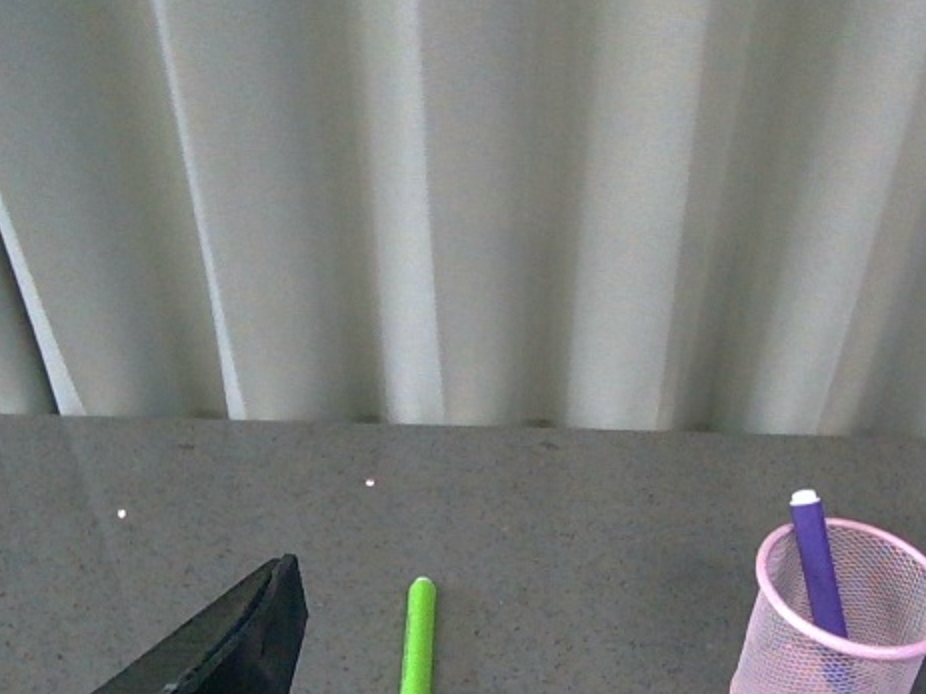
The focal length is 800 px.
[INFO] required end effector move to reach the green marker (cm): 8 left, 26 down, 25 forward
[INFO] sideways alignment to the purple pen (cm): 12 right
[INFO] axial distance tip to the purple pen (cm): 24
